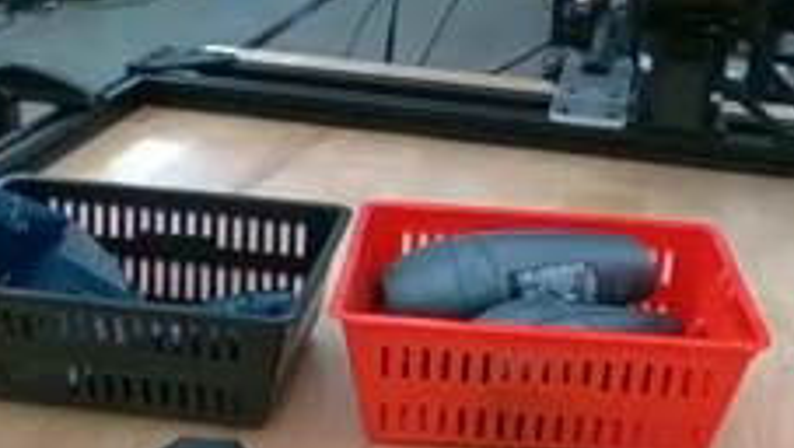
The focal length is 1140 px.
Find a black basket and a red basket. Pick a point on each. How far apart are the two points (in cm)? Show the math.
Black basket: at (145, 355), depth ≈ 40.8 cm
Red basket: at (470, 386), depth ≈ 40.3 cm
Gap in the image plane ≈ 11.8 cm
Depth gap = 40.8 - 40.3 = 0.5 cm
Distance = √(gap in the image plane² + depth gap²) = √(11.8² + 0.5²) = 11.8 cm
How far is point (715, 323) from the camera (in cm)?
44.5
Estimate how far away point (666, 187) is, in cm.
70.2
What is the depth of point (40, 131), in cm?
67.4
